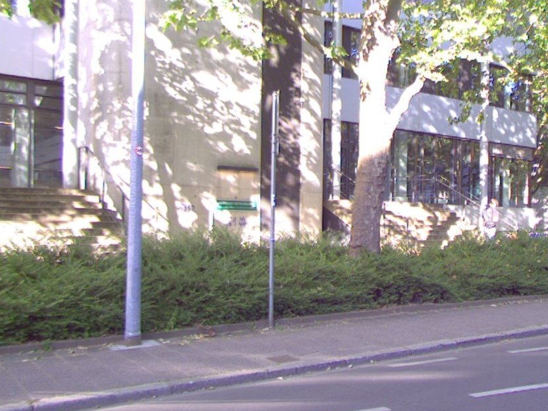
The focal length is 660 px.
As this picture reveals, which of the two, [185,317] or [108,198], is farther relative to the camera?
[108,198]

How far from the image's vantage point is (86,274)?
8830 millimetres

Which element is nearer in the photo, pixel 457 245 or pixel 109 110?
pixel 457 245

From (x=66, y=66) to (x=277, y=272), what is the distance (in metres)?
9.48

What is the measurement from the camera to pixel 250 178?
1863 cm

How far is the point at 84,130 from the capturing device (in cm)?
1802

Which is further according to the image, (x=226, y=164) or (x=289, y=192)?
(x=289, y=192)

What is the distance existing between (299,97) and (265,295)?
428 inches

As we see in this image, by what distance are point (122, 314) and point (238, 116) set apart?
1064cm

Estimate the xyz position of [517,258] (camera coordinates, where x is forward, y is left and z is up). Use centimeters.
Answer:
(1370, -525, -110)

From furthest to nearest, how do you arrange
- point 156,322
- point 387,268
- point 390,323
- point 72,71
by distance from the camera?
point 72,71 → point 387,268 → point 390,323 → point 156,322

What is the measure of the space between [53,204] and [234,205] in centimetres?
458

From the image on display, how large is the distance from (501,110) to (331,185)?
14.6 metres

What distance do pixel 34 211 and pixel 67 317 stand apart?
7.93 m

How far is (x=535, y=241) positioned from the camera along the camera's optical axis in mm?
15041

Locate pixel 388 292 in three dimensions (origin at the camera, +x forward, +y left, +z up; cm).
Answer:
(1078, -191, -138)

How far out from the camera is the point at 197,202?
17.8m

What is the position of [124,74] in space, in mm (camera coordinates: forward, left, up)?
(17235, 3673, 3140)

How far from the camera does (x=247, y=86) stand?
61.0 ft

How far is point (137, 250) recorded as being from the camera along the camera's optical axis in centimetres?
898

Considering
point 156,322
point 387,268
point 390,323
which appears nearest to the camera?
point 156,322

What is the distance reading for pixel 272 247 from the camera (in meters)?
11.5

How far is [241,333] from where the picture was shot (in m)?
8.84
